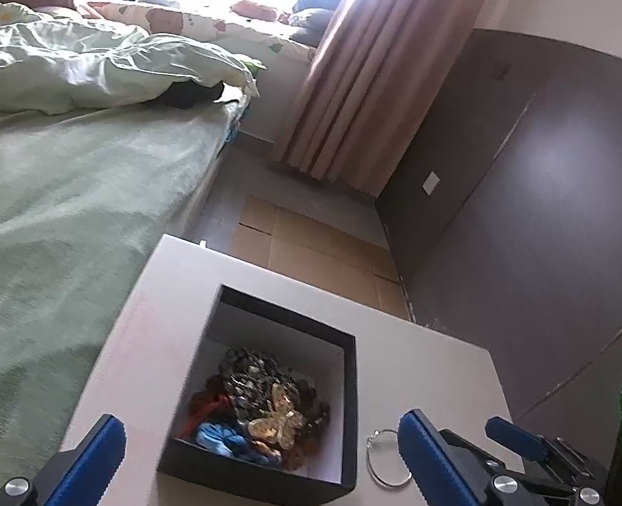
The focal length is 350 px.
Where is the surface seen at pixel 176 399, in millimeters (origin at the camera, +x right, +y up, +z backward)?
(-89, -96, -203)

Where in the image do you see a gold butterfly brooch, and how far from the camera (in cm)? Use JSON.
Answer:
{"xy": [277, 422], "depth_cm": 18.9}

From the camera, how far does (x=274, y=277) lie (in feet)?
1.151

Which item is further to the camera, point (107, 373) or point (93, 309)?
point (93, 309)

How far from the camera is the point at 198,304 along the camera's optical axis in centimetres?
27.8

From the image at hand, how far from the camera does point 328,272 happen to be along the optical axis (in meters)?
1.221

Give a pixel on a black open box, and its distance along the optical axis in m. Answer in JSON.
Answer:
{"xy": [257, 484], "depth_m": 0.154}

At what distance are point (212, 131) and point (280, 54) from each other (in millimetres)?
1097

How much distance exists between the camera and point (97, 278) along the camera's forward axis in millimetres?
251

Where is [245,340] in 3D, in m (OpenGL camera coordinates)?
(-0.048, -0.065, -0.250)

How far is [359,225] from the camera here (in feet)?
5.388

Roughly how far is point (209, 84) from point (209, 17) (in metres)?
1.044

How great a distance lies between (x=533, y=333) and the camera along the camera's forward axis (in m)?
0.710

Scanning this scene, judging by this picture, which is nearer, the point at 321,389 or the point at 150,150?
the point at 321,389

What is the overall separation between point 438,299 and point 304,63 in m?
1.218

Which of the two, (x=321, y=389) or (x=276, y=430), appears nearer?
(x=276, y=430)

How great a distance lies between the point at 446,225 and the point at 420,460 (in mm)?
1246

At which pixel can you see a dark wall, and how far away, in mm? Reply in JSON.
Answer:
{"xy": [544, 211], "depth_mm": 798}

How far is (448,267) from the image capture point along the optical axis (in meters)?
1.140

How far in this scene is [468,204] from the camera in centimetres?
114.3

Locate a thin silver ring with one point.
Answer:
[386, 485]
